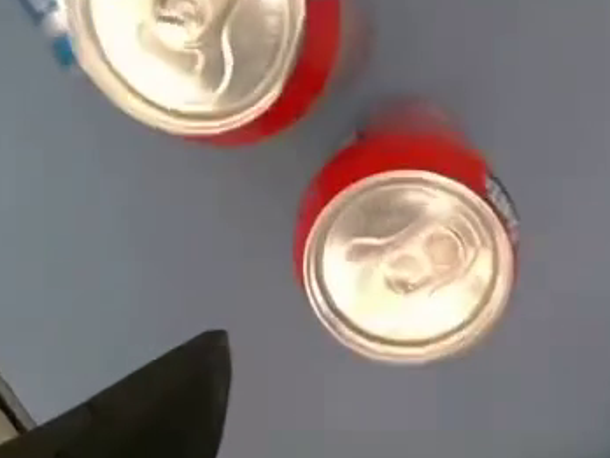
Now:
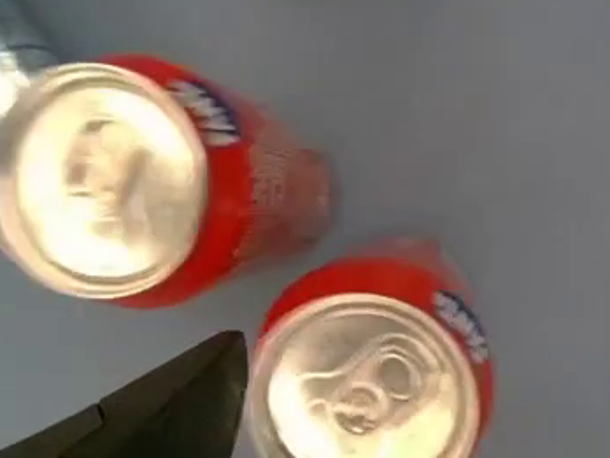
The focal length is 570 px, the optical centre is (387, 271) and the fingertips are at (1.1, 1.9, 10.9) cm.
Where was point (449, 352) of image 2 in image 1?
[493, 232]
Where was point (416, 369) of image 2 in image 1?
[461, 243]
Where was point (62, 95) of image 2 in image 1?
out of view
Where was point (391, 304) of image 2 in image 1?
[447, 184]
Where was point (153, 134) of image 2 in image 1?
out of view
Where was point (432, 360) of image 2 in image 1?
[476, 237]
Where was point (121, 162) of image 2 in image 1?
out of view
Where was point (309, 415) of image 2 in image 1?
[358, 275]
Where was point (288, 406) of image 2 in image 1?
[339, 268]
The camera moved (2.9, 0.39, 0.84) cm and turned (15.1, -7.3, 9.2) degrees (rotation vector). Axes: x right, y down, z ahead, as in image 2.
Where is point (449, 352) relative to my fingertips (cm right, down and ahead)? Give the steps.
In image 1: (493, 232)
Lens distortion: small
Corrected for the turn = (493, 232) rotated by (-15.1, 7.3, -9.2) degrees = (577, 361)
Shift in x = 577 − 449 = 128 px
Pixels from centre = 577 − 387 = 190 px
Depth = (focal length × move right − pixels from centre × move ahead) ÷ shift = (570 × 2.9 − 190 × 0.84) ÷ 128 = (1653 − 159.6) ÷ 128 = 1493.4 ÷ 128 = 11.7 cm
Right of the camera = (x − centre x) × depth ÷ focal length = (449 − 387) × 11.7 ÷ 570 = 1.3 cm
Down from the camera = (y − centre y) × depth ÷ focal length = (352 − 271) × 11.7 ÷ 570 = 1.7 cm
Offset = (right, down, depth) − fingertips = (1.3, 1.7, 11.7) − (1.1, 1.9, 10.9) = (0.2, -0.2, 0.8) cm
Between the fingers? maybe
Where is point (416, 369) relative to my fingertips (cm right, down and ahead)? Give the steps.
In image 1: (461, 243)
Lens distortion: small
Corrected for the turn = (461, 243) rotated by (-15.1, 7.3, -9.2) degrees = (546, 378)
Shift in x = 546 − 416 = 130 px
Pixels from centre = 546 − 387 = 159 px
Depth = (focal length × move right − pixels from centre × move ahead) ÷ shift = (570 × 2.9 − 159 × 0.84) ÷ 130 = (1653 − 133.56) ÷ 130 = 1519.44 ÷ 130 = 11.7 cm
Right of the camera = (x − centre x) × depth ÷ focal length = (416 − 387) × 11.7 ÷ 570 = 0.6 cm
Down from the camera = (y − centre y) × depth ÷ focal length = (369 − 271) × 11.7 ÷ 570 = 2.0 cm
Offset = (right, down, depth) − fingertips = (0.6, 2.0, 11.7) − (1.1, 1.9, 10.9) = (-0.5, 0.1, 0.8) cm
Between the fingers? maybe
